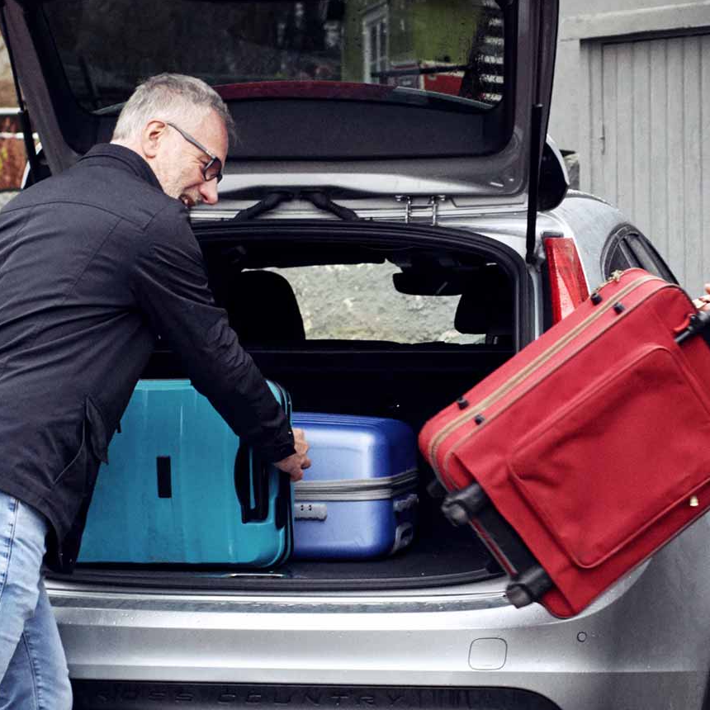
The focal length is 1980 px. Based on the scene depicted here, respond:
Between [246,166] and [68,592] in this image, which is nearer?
[68,592]

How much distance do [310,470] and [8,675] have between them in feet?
3.21

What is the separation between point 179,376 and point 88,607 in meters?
1.49

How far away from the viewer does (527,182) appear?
5057 millimetres

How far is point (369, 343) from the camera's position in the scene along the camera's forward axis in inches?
242

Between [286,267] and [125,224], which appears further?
[286,267]

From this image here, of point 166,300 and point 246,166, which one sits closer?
point 166,300

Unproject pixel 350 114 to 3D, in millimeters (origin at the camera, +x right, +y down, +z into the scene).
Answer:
(-11, -639, 5305)

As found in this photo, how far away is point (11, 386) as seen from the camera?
13.6ft

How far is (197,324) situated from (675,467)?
1058 mm

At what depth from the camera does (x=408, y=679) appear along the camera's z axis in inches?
161

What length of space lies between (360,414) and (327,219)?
113 cm

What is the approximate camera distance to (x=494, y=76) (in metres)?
5.14

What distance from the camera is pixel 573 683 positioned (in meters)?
4.08

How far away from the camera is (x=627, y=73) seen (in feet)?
32.6

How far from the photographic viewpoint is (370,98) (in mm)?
5272

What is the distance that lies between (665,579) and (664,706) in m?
0.27

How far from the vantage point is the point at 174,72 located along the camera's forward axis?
211 inches

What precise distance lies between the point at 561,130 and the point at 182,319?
650 centimetres

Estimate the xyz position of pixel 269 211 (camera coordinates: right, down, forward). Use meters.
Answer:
(-0.21, -0.36, 5.04)

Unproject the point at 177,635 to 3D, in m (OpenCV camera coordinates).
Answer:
(-0.38, 0.60, 4.27)
